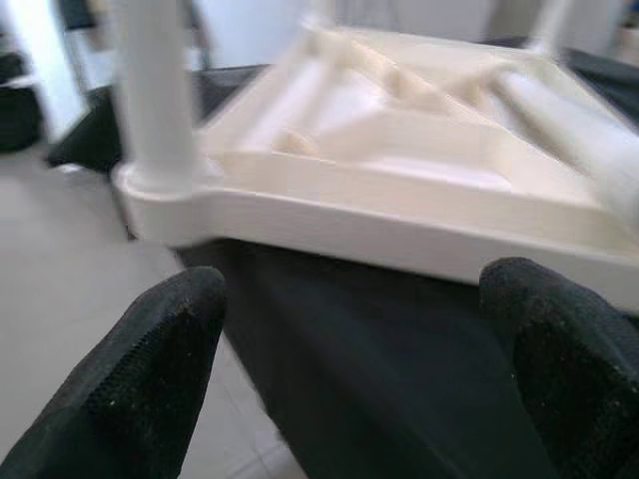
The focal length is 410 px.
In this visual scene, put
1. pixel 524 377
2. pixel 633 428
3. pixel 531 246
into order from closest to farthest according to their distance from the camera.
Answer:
pixel 633 428
pixel 524 377
pixel 531 246

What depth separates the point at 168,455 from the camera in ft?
0.232

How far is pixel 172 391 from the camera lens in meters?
0.071

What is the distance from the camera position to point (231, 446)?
80.5cm

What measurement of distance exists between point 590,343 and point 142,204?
196 millimetres

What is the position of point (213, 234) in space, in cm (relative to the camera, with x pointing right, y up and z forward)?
(-5.6, 0.0, 21.6)

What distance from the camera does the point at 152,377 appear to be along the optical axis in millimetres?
66

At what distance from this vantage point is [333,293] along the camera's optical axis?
0.189 meters

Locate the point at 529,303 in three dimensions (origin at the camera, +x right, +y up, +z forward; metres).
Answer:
(0.041, -0.013, 0.078)

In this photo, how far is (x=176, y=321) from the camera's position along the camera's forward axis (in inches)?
2.88

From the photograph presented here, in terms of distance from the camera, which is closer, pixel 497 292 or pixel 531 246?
pixel 497 292

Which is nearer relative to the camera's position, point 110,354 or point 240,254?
point 110,354

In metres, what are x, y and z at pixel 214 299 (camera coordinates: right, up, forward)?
(-0.023, -0.014, 0.089)

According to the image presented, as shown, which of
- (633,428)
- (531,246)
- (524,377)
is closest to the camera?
(633,428)

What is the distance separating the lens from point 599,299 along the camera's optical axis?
7.4cm

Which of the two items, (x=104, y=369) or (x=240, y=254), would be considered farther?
(x=240, y=254)

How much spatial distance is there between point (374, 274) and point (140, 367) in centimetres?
14.7

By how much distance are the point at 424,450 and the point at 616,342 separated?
9.0cm

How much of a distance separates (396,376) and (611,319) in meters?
0.100

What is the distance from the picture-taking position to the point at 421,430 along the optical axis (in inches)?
5.45

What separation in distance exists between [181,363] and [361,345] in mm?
106

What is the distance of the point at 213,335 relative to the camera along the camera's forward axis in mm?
88
